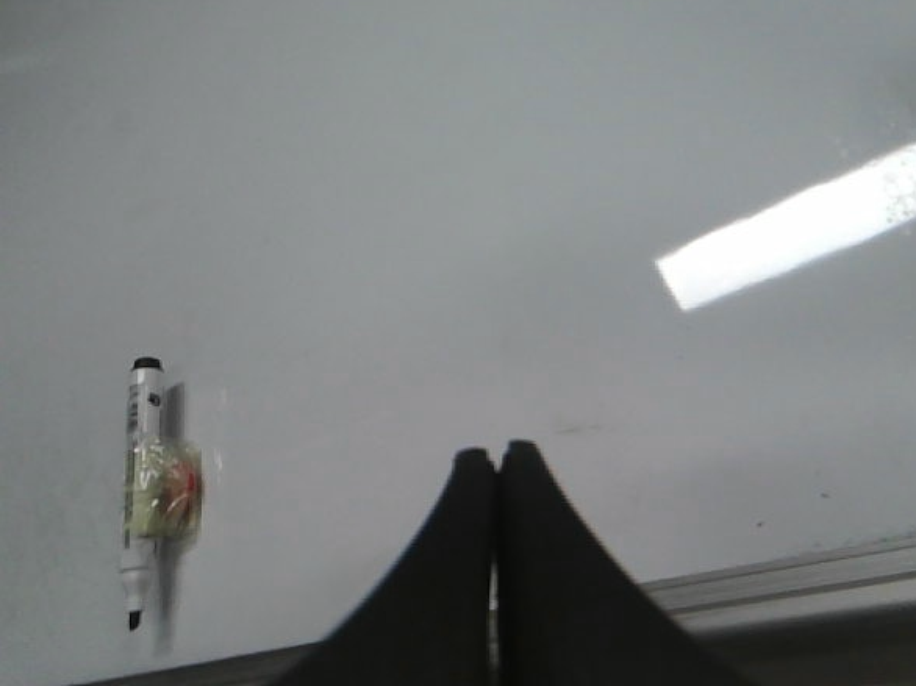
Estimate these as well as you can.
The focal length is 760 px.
vertical gripper-frame offset to the marker pen, in cm? Return JSON. Positive means up.
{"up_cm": -19.5}
40 centimetres forward along the gripper axis — would that still leave it short of the marker pen? Return JSON.
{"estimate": false}
For alignment with the marker pen, what lateral step should the arm take, in cm? Return JSON. Count right as positive.
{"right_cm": -18.7}
